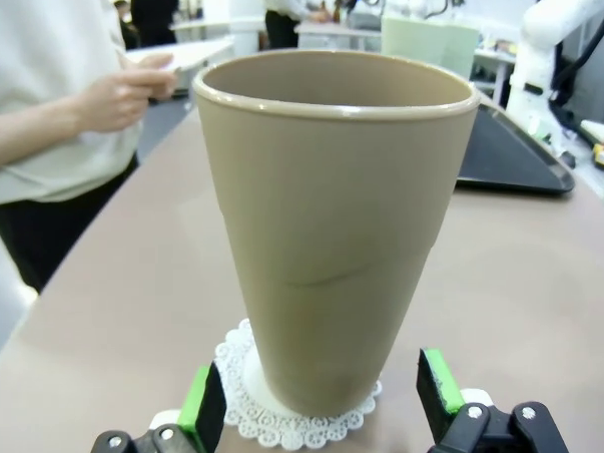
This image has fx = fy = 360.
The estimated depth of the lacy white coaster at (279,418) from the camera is 173 mm.
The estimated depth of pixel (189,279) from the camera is 258 mm.
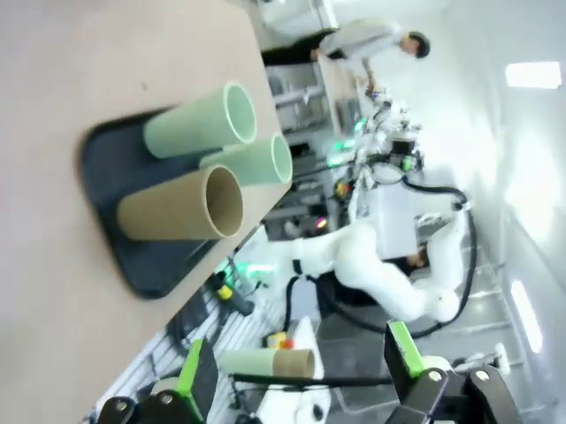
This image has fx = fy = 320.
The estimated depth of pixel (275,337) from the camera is 1048 mm.
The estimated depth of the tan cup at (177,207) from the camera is 347 mm.
